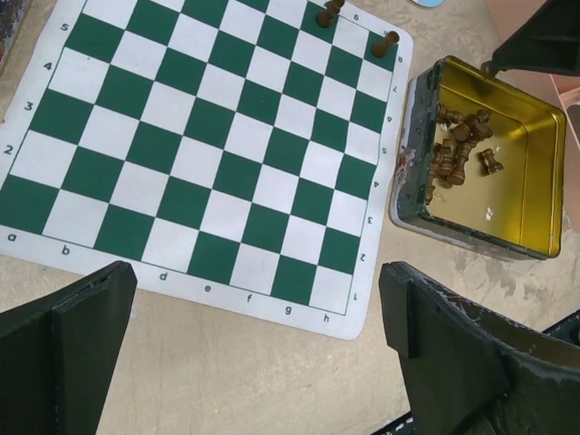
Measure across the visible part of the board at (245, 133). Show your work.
True span: about 33.6 cm
Endpoints: (22, 79), (393, 170)
Apparent span = sqrt((393 - 22)^2 + (170 - 79)^2) = 382 px
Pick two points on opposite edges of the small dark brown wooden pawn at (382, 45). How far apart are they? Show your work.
True span: about 3.2 cm
Endpoints: (373, 55), (396, 32)
Apparent span = sqrt((396 - 373)^2 + (55 - 32)^2) = 33 px
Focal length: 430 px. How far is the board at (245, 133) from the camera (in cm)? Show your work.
Depth = focal length * true span / apparent span = 430 * 33.6 / 382 = 37.8 cm
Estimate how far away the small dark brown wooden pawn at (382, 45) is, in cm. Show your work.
Depth = focal length * true span / apparent span = 430 * 3.2 / 33 = 41.7 cm
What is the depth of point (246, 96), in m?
0.395
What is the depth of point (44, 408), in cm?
9.1
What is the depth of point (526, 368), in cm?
6.5
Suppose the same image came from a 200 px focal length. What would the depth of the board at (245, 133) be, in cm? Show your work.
Depth = focal length * true span / apparent span = 200 * 33.6 / 382 = 17.6 cm
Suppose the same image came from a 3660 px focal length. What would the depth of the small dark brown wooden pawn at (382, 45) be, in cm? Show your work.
Depth = focal length * true span / apparent span = 3660 * 3.2 / 33 = 354.9 cm
